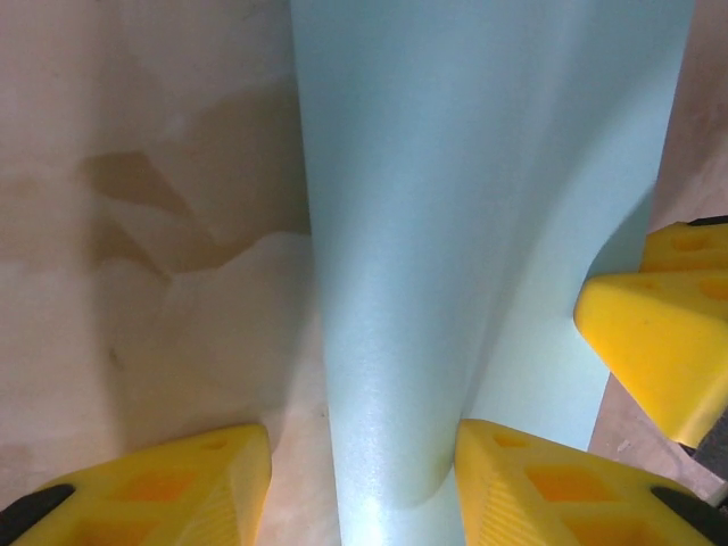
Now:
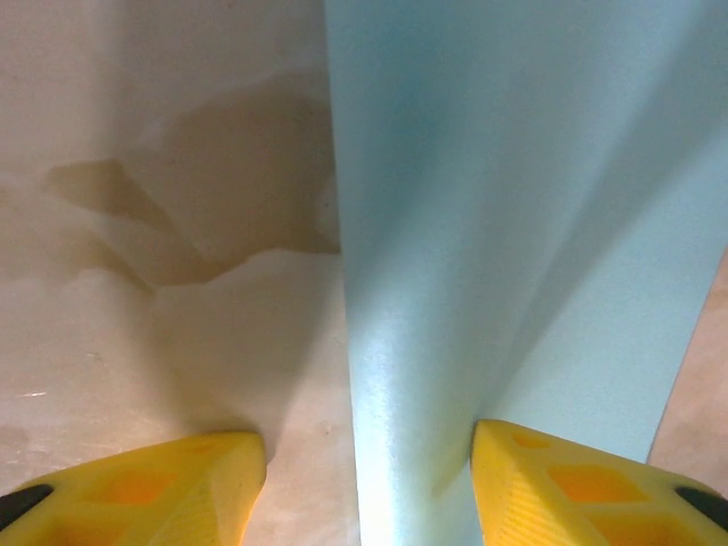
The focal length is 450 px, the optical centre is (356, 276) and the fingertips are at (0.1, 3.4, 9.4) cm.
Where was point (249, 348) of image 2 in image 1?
[253, 334]
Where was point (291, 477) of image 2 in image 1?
[293, 467]
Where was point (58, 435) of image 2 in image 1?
[65, 448]
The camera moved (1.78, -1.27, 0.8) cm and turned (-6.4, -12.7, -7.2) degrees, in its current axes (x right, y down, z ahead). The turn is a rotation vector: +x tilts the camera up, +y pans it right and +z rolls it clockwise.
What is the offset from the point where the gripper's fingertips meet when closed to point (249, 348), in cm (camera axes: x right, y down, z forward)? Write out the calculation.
Match in image 1: (253, 334)
Lens distortion: small
Without the rotation = (253, 334) rotated by (6.4, 12.7, 7.2) degrees = (352, 276)
Disparity in x = 352 - 249 = 103 px
Pixels from centre = 352 - 356 = -4 px
Depth = (focal length · move right - pixels from centre · move ahead) / disparity = (450 · 1.78 - (-4) · 0.8) / 103 = (801 - (-3.2)) / 103 = 804.2 / 103 = 7.8 cm
Right of the camera = (x - centre x) · depth / focal length = (249 - 356) · 7.8 / 450 = -1.9 cm
Down from the camera = (y - centre y) · depth / focal length = (348 - 276) · 7.8 / 450 = 1.2 cm
From the fingertips = (right, down, depth) - fingertips = (-1.9, 1.2, 7.8) - (0.1, 3.4, 9.4) = (-2.0, -2.2, -1.6) cm
Between the fingers? no
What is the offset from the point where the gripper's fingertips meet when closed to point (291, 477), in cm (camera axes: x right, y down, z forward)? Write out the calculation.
Match in image 1: (293, 467)
Lens distortion: small
Without the rotation = (293, 467) rotated by (6.4, 12.7, 7.2) degrees = (374, 406)
Disparity in x = 374 - 291 = 83 px
Pixels from centre = 374 - 356 = 18 px
Depth = (focal length · move right - pixels from centre · move ahead) / disparity = (450 · 1.78 - 18 · 0.8) / 83 = (801 - 14.4) / 83 = 786.6 / 83 = 9.5 cm
Right of the camera = (x - centre x) · depth / focal length = (291 - 356) · 9.5 / 450 = -1.4 cm
Down from the camera = (y - centre y) · depth / focal length = (477 - 276) · 9.5 / 450 = 4.2 cm
From the fingertips = (right, down, depth) - fingertips = (-1.4, 4.2, 9.5) - (0.1, 3.4, 9.4) = (-1.5, 0.8, 0.1) cm
Between the fingers? yes
